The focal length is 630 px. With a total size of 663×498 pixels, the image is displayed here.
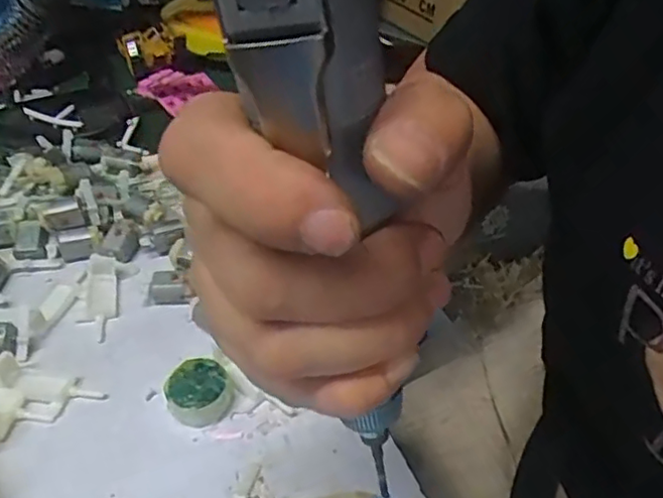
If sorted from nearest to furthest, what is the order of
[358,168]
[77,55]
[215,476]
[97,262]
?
[358,168]
[215,476]
[97,262]
[77,55]

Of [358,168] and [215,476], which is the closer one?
[358,168]

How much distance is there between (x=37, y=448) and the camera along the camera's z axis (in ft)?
1.022

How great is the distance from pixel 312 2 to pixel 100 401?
281 millimetres

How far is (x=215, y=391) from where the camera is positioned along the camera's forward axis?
0.322 meters

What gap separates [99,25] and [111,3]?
0.097 feet

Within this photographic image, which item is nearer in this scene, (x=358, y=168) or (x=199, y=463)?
(x=358, y=168)

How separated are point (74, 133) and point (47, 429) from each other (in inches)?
10.77

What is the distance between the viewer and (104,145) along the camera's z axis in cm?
50.5

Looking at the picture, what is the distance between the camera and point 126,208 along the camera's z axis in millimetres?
447

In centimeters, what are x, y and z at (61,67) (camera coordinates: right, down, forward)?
(-27.9, -18.8, 64.8)

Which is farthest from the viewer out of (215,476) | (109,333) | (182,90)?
(182,90)

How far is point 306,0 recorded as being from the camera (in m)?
0.112

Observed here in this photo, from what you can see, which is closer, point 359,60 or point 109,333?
point 359,60

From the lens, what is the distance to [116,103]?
56.8 centimetres

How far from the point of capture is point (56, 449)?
1.024 feet

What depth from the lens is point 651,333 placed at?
7.95 inches

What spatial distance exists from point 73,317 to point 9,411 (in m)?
0.073

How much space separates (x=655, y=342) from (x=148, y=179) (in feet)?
1.222

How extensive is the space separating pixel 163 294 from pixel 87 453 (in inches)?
4.26

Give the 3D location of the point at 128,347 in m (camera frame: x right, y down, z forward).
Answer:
(-0.118, 0.057, 0.363)

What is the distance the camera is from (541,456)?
332mm

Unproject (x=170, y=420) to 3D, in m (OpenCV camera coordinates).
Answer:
(-0.084, 0.089, 0.326)
